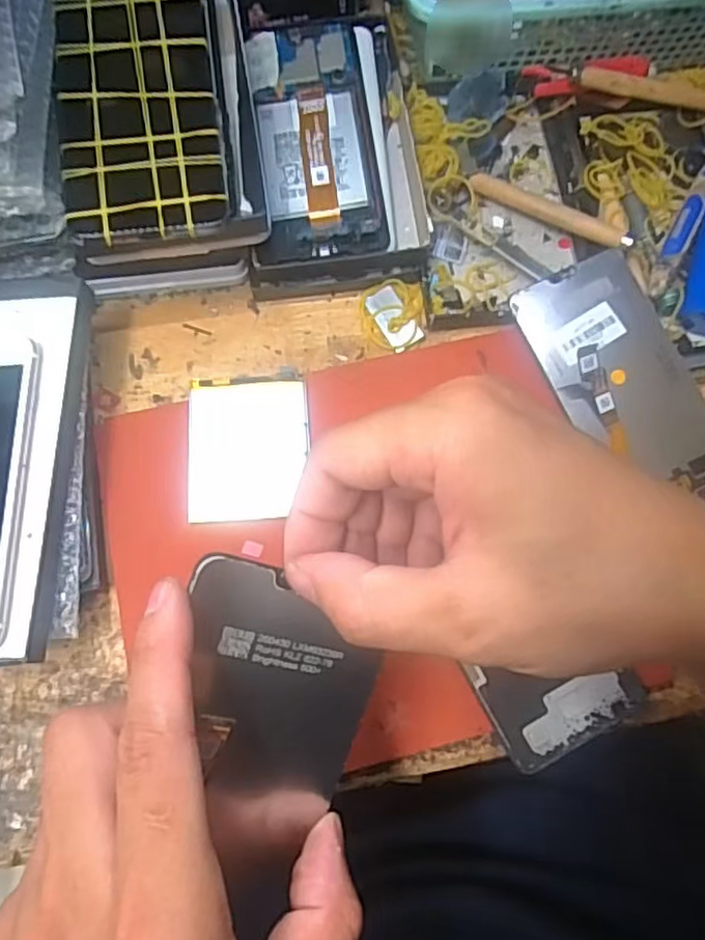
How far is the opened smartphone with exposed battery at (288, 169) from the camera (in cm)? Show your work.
Endpoints: (313, 22), (325, 258)
Actual size ≈ 13.8 cm
Apparent size = √((325 - 313)² + (258 - 22)²) = 236 px
Focal length ≈ 680 px
Depth = focal length · actual size / apparent size = 680 · 13.8 / 236 = 39.8 cm
